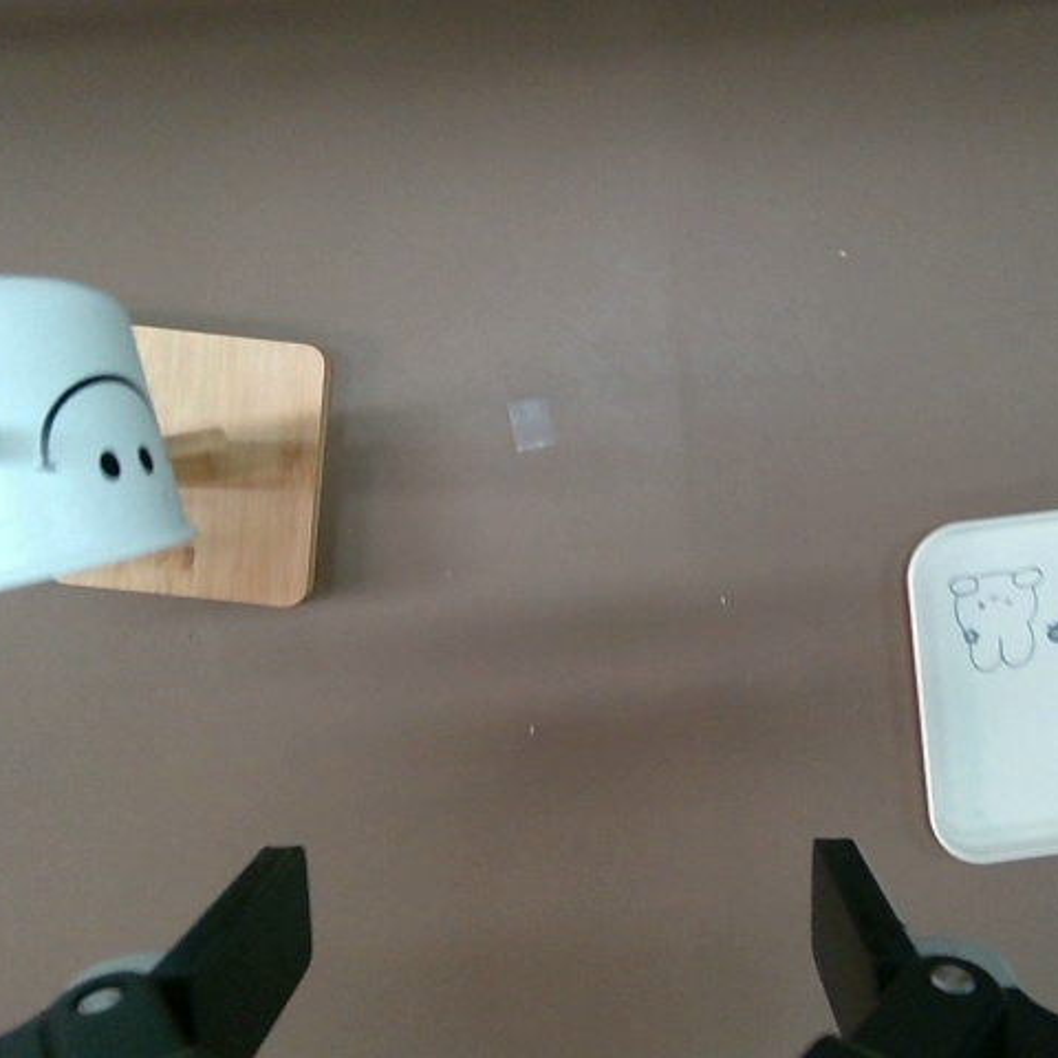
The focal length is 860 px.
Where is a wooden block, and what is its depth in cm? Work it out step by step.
Position in the image: (247, 479)
Edges: (186, 596), (213, 336)
Span in the image = sqrt((213 - 186)^2 + (596 - 336)^2) = 261 px
Real span ≈ 16.0 cm
Distance from the camera = focal length * real span / span in the image = 860 * 16.0 / 261 = 52.7 cm
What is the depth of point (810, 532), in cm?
53.3
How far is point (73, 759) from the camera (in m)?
0.54
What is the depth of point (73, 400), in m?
0.26
